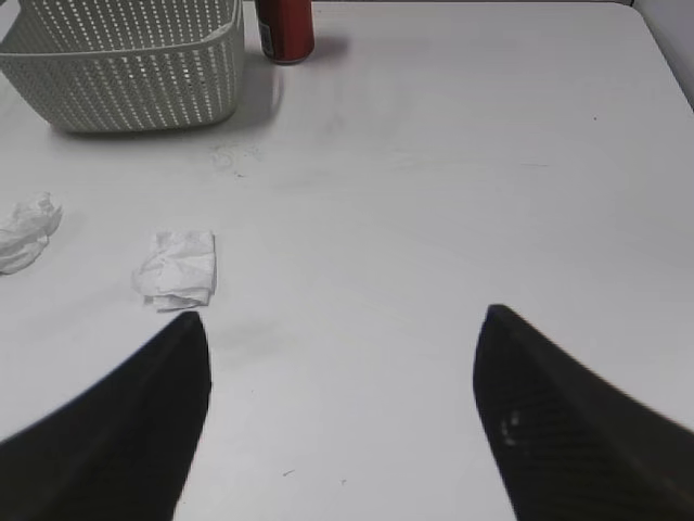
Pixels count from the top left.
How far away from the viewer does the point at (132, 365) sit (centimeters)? around 9cm
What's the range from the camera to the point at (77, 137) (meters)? around 0.49m
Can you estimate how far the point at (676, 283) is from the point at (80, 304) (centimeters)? around 41cm
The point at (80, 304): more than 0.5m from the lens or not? no
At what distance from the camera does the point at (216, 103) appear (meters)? around 0.47m
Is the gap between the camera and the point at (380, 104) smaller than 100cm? yes
